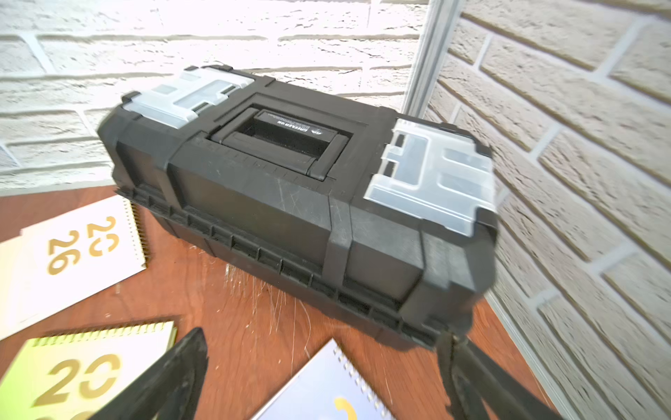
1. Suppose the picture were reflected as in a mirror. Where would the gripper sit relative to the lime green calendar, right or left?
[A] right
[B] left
[B]
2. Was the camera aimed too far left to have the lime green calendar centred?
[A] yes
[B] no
[B]
